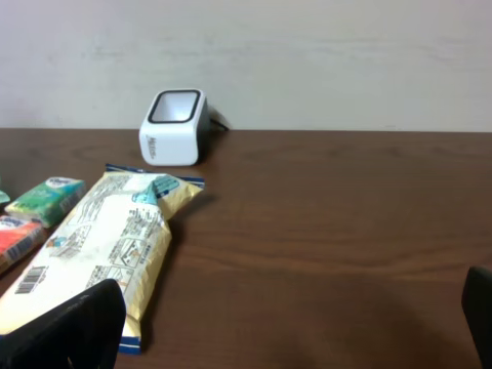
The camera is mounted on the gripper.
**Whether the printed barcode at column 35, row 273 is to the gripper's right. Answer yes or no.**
no

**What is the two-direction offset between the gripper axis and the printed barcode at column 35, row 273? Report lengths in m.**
left: 0.216, down: 0.116

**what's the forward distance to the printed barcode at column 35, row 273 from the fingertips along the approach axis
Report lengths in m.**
0.151

